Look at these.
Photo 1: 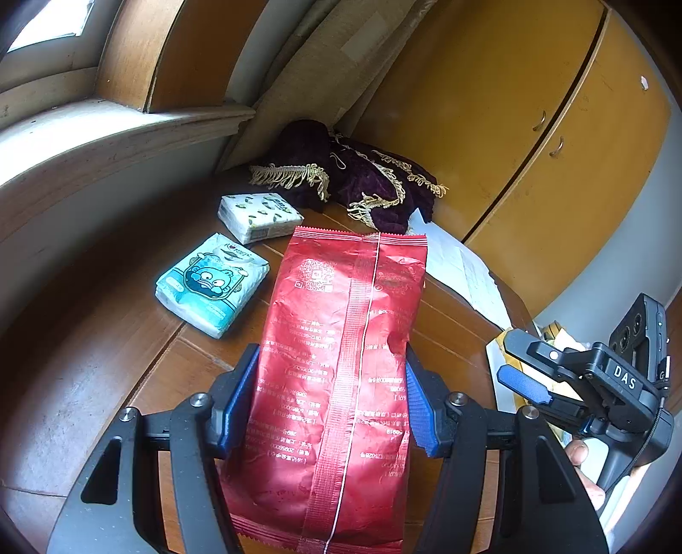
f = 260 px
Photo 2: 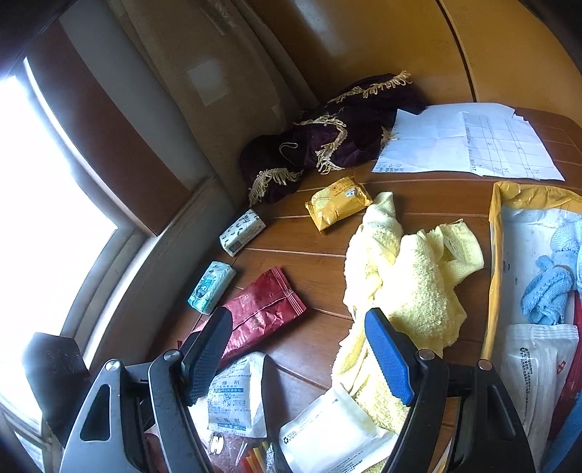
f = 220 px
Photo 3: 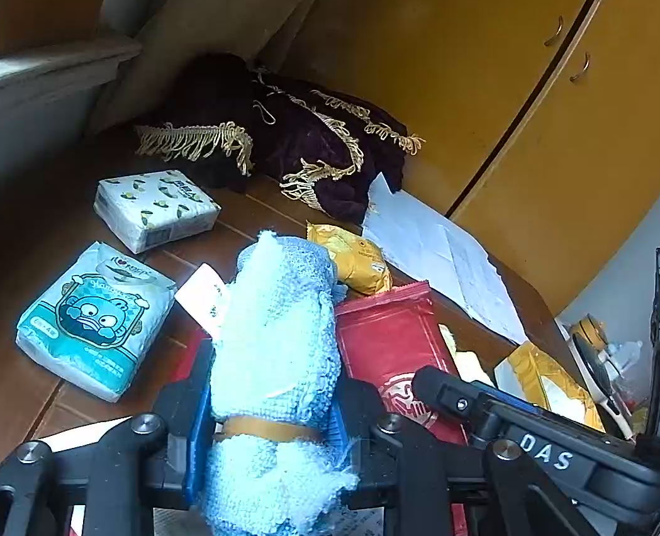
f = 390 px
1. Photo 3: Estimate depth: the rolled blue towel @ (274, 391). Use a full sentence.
In camera coordinates, the rolled blue towel @ (274, 391) has a depth of 9.1 cm.
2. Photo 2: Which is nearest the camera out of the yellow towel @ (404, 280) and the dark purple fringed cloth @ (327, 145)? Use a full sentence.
Looking at the yellow towel @ (404, 280) and the dark purple fringed cloth @ (327, 145), what sits nearer the lens is the yellow towel.
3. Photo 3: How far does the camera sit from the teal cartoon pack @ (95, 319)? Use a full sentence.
From the lens, the teal cartoon pack @ (95, 319) is about 14.9 cm away.
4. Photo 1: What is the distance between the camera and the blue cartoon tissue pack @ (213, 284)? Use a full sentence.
Measured from the camera, the blue cartoon tissue pack @ (213, 284) is 16.3 cm away.
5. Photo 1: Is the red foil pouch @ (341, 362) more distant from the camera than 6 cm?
Yes
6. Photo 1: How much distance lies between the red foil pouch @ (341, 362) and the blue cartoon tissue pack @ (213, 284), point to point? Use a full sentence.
The segment joining the red foil pouch @ (341, 362) and the blue cartoon tissue pack @ (213, 284) has a length of 10.4 cm.
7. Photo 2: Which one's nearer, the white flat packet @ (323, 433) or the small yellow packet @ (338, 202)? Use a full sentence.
The nearer to the camera, of the white flat packet @ (323, 433) and the small yellow packet @ (338, 202), is the white flat packet.
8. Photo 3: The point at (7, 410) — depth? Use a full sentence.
The picture puts the point at (7, 410) at a depth of 10.9 cm.
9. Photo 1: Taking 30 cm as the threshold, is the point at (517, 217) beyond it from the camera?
Yes
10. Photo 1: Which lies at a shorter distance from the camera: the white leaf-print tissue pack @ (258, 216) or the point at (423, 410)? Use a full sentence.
For the white leaf-print tissue pack @ (258, 216) versus the point at (423, 410), closer to the camera is the point at (423, 410).
